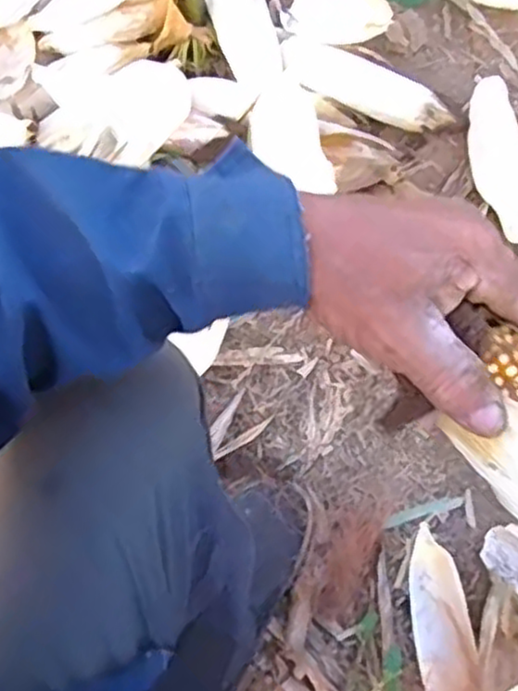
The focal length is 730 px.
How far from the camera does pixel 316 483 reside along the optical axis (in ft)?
2.75

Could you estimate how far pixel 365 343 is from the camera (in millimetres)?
308

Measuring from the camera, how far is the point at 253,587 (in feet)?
2.39

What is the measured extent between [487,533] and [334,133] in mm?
491

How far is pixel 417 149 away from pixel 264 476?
449 millimetres

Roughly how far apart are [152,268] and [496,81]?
0.70 metres

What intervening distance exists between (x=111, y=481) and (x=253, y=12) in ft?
2.40

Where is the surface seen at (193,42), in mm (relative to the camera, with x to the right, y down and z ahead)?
(-89, -410, 960)

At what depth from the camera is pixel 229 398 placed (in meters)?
0.87

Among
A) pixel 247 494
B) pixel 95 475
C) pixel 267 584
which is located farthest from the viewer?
pixel 247 494

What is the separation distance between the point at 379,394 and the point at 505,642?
0.28 m

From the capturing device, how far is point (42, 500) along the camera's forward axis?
1.317 feet

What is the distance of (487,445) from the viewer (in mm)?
326

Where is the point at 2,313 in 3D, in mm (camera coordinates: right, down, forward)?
(-101, -13, 291)

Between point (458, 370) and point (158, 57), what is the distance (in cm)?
80.8

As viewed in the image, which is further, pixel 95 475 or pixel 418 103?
pixel 418 103

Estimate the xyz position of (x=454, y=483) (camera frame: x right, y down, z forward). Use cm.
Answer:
(21.7, 15.2, 82.5)

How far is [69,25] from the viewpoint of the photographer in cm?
98.2

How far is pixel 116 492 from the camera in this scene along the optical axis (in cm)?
40.4

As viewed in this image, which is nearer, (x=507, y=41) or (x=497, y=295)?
(x=497, y=295)

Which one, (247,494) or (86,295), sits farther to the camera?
(247,494)

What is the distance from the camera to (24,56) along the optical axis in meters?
1.00

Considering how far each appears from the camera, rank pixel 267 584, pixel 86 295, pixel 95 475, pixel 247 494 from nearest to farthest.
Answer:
pixel 86 295 → pixel 95 475 → pixel 267 584 → pixel 247 494
